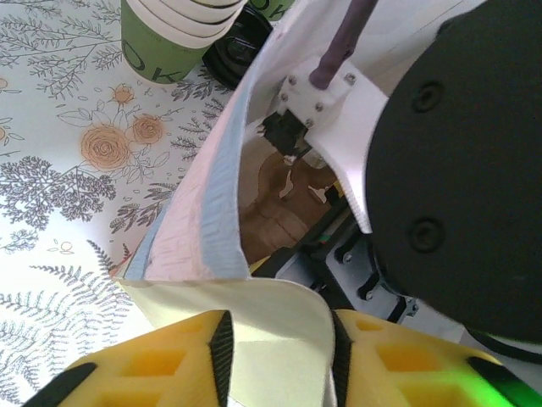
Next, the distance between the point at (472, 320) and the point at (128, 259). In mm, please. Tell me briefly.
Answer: Roughly 294mm.
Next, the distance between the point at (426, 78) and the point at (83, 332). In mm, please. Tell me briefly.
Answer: Roughly 304mm.
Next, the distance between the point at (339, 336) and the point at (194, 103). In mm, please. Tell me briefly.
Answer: Roughly 315mm.
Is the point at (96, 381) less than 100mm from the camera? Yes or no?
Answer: yes
